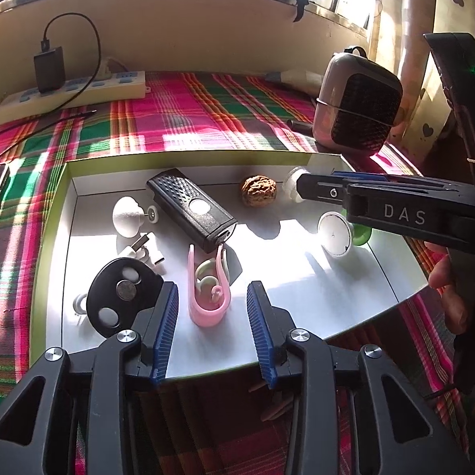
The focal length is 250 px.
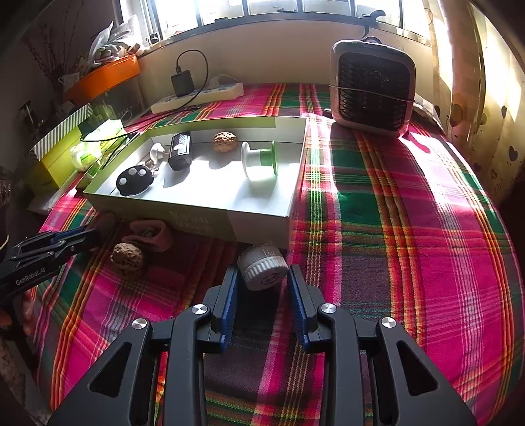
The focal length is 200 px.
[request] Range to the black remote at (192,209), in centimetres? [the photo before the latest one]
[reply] 15.7
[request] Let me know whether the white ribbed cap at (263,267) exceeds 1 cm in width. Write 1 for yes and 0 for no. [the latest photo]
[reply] 1
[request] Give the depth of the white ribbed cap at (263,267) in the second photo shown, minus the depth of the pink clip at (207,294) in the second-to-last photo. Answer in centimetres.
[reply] -2.5
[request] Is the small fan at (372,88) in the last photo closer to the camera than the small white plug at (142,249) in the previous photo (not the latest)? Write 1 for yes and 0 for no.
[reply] 0
